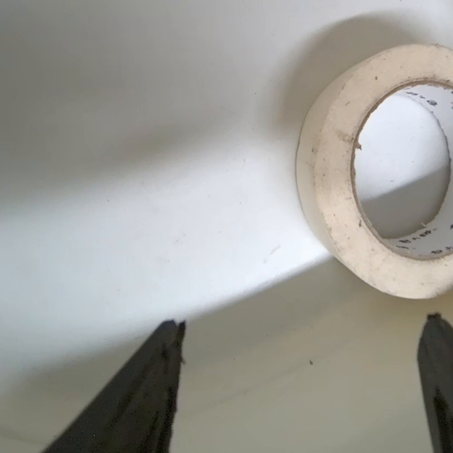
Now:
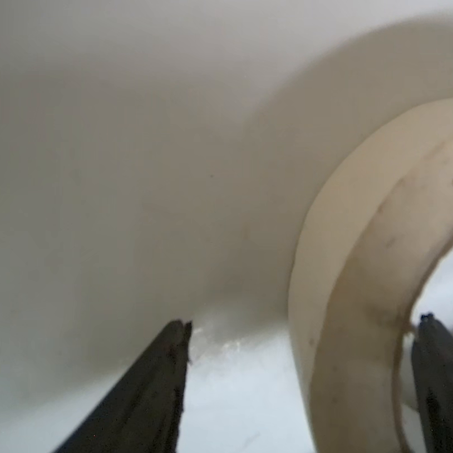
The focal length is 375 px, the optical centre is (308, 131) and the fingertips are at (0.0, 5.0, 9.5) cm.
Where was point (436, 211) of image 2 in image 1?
[368, 90]
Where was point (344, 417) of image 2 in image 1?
[328, 182]
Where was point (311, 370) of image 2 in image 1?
[313, 161]
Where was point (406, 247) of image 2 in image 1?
[354, 106]
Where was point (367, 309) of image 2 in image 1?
[337, 132]
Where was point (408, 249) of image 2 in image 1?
[355, 107]
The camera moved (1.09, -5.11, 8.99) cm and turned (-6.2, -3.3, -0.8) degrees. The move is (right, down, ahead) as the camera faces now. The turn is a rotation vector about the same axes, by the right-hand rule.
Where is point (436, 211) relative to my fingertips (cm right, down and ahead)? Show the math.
Match in image 1: (368, 90)
Lens distortion: small
Corrected for the turn = (368, 90) rotated by (6.2, 3.3, 0.8) degrees = (393, 49)
Shift in y = 49 − 211 = -162 px
Pixels from centre = 49 − 131 = -82 px
Depth = (focal length × move down − pixels from centre × move ahead) ÷ shift = (375 × (-5.11) − (-82) × 8.99) ÷ (-162) = (-1916.25 − (-737.18)) ÷ (-162) = -1179.07 ÷ (-162) = 7.3 cm
Right of the camera ≈ 2.5 cm
Down from the camera ≈ 1.4 cm
Offset = (right, down, depth) − fingertips = (2.5, 1.4, 7.3) − (0.0, 5.0, 9.5) = (2.5, -3.6, -2.2) cm
Between the fingers? no
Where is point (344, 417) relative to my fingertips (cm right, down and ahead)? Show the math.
Match in image 1: (328, 182)
Lens distortion: small
Corrected for the turn = (328, 182) rotated by (6.2, 3.3, 0.8) degrees = (349, 142)
Shift in y = 142 − 417 = -275 px
Pixels from centre = 142 − 131 = 11 px
Depth = (focal length × move down − pixels from centre × move ahead) ÷ shift = (375 × (-5.11) − 11 × 8.99) ÷ (-275) = (-1916.25 − 98.89) ÷ (-275) = -2015.14 ÷ (-275) = 7.3 cm
Right of the camera ≈ 0.7 cm
Down from the camera ≈ 5.3 cm
Offset = (right, down, depth) − fingertips = (0.7, 5.3, 7.3) − (0.0, 5.0, 9.5) = (0.7, 0.3, -2.2) cm
Between the fingers? yes
